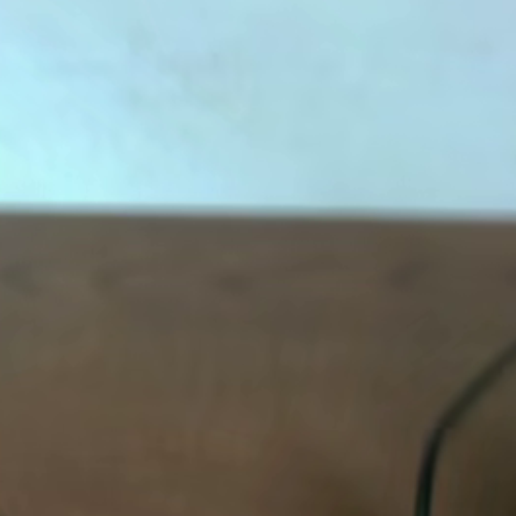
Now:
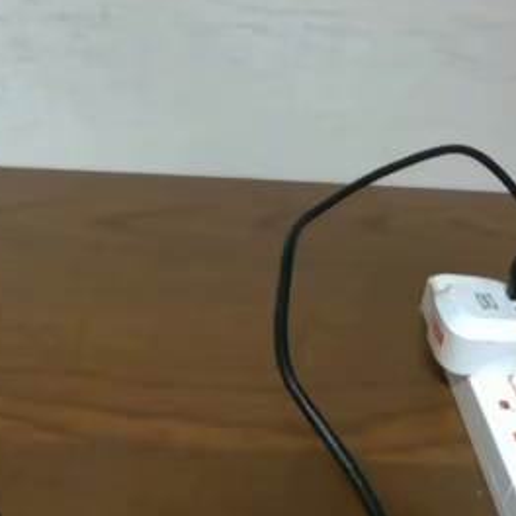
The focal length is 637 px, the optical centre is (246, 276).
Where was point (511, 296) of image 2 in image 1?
out of view
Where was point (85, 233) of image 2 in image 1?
[207, 295]
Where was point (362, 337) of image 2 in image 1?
[508, 446]
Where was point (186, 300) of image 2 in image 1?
[312, 388]
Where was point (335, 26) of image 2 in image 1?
[478, 48]
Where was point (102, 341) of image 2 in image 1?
[226, 443]
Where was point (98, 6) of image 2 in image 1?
[213, 46]
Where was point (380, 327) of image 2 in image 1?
out of view
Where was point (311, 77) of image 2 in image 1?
[450, 105]
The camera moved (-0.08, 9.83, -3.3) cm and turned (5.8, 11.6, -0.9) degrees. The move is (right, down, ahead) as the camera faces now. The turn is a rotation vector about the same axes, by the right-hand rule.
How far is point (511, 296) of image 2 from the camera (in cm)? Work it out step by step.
In image 1: out of view, so can't triangulate
Estimated depth ≈ 34.6 cm
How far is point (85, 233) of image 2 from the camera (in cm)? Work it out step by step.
In image 1: (207, 295)
Lens distortion: small
With the camera's turn undone = (207, 295) rotated by (-5.8, -11.6, 0.9) degrees = (72, 360)
Shift in y = 360 - 233 = 127 px
Pixels from centre = 360 - 276 = 84 px
Depth = (focal length · move down - pixels from centre · move ahead) / shift = (637 · 9.83 - 84 · (-3.3)) / 127 = (6261.71 - (-277.2)) / 127 = 6538.91 / 127 = 51.5 cm
